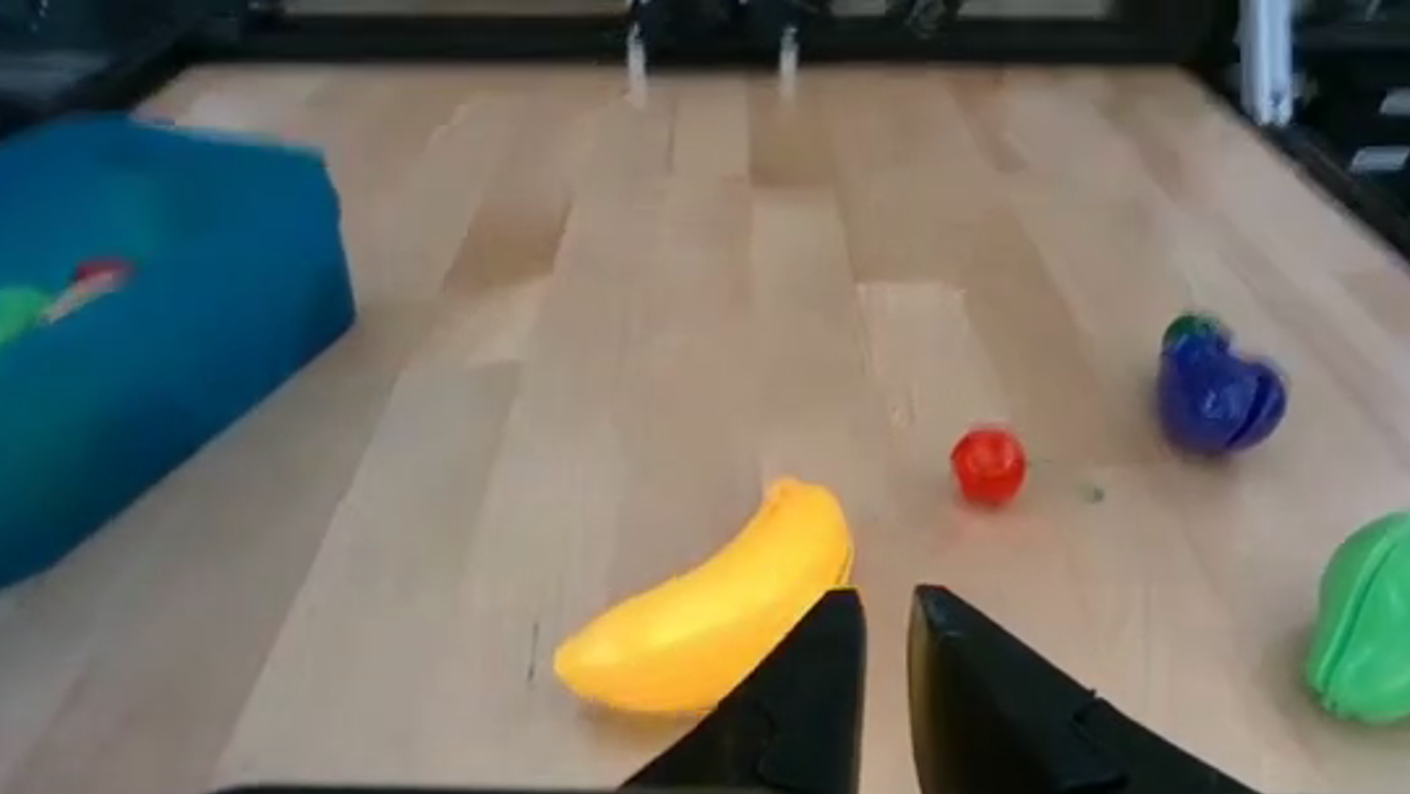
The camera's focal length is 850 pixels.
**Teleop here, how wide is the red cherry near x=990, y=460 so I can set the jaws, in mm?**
23 millimeters

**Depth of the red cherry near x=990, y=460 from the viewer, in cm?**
27.6 centimeters

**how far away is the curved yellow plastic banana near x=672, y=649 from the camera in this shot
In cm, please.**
21.1 centimeters

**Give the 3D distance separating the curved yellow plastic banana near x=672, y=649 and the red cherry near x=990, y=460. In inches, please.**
4.8 inches

